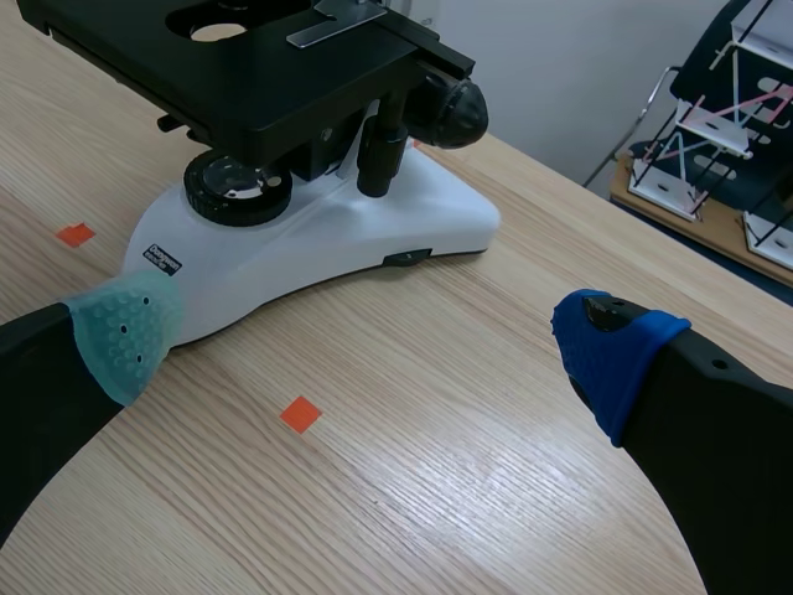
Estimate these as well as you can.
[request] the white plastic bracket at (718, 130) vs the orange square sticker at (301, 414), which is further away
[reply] white plastic bracket
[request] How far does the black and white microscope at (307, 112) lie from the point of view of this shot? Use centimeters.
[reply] 19.5
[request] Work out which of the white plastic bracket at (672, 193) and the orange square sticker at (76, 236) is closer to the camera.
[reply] orange square sticker
